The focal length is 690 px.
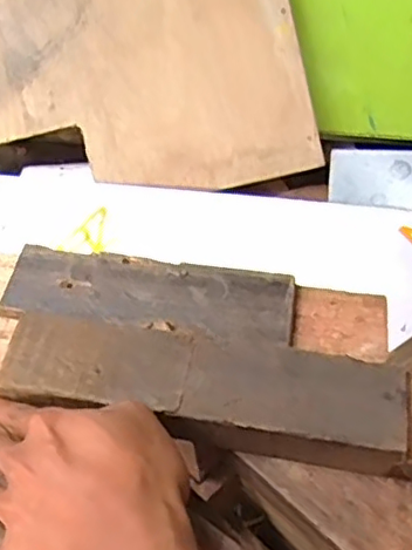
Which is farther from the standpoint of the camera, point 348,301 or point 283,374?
point 348,301

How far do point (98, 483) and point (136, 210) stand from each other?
0.643 meters

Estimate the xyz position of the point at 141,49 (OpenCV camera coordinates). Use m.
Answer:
(-0.089, -0.310, 0.930)

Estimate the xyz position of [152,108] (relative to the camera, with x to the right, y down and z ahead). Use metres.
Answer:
(-0.074, -0.233, 0.951)

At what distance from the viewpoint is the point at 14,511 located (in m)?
0.356

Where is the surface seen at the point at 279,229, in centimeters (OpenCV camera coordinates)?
(9.7, -6.1, 92.3)

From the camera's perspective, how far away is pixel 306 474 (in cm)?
42.3

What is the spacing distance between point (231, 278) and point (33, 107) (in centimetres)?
62.9

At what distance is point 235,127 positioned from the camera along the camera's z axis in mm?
946

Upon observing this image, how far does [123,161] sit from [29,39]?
220 mm

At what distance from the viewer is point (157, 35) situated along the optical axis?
3.032 feet

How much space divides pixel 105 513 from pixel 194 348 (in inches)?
5.06

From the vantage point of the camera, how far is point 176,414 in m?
0.410

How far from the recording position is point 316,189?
0.955 meters

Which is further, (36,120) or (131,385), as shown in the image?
(36,120)

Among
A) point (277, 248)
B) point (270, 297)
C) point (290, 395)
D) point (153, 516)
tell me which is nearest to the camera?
point (153, 516)

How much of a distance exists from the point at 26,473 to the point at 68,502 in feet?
0.095

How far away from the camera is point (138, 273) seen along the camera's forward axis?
1.554 ft

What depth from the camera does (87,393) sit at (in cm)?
42.0

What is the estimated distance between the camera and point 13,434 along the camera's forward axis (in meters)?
0.407

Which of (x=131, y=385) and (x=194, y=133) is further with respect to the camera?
(x=194, y=133)

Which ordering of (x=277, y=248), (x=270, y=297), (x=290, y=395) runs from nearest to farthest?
(x=290, y=395) < (x=270, y=297) < (x=277, y=248)

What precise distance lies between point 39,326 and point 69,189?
0.582 meters
